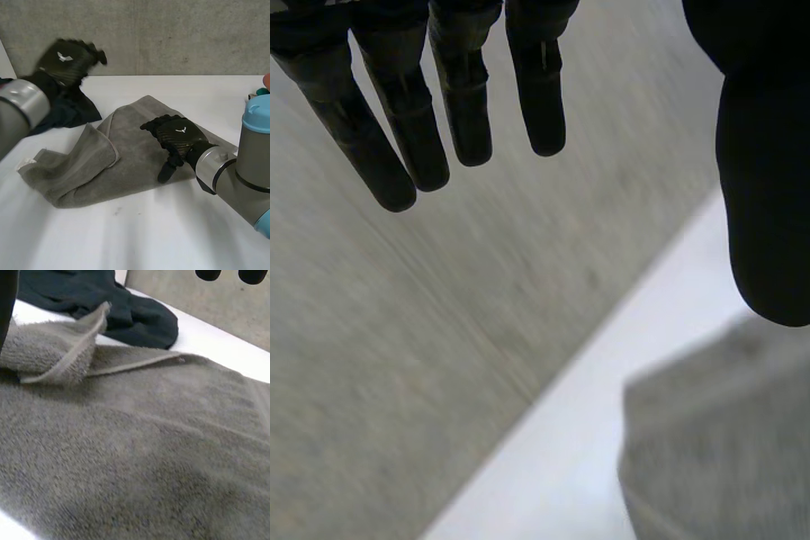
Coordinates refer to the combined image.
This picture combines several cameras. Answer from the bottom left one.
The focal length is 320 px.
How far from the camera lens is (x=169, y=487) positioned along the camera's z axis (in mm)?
248

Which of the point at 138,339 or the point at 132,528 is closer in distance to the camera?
the point at 132,528

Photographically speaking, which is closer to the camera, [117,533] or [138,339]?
[117,533]

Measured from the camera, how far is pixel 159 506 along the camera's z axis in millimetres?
233

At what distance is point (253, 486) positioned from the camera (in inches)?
10.76

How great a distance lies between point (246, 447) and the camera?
0.317m

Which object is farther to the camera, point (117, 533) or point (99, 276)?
point (99, 276)

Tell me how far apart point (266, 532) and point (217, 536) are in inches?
1.60

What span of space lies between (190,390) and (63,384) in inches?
6.23

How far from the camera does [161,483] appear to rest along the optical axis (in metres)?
0.249

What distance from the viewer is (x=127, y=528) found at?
0.708 feet

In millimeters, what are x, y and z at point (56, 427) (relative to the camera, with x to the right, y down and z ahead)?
(-67, 19, 280)

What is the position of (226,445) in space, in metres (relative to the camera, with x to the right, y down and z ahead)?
(0.089, 0.039, 0.315)

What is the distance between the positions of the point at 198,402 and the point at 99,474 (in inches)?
7.04

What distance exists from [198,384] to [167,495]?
8.18 inches

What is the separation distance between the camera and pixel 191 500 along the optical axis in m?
0.243

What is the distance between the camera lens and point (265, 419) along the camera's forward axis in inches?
14.94
